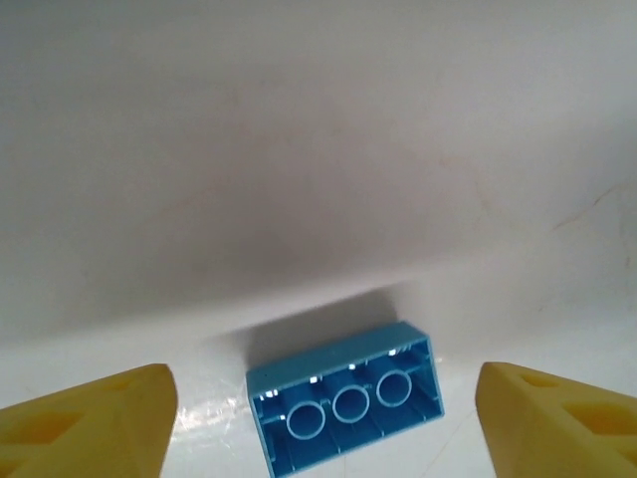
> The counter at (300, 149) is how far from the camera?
14.2 cm.
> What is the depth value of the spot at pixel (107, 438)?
6.8 cm.
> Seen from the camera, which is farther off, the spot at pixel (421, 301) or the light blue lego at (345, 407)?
The spot at pixel (421, 301).
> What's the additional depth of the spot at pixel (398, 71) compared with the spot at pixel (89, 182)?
2.1 cm.
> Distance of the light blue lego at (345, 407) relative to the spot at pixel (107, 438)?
8.3 cm.
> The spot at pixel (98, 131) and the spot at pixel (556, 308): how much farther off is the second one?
4.7 cm.
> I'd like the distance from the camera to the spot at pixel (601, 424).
7.0 cm.
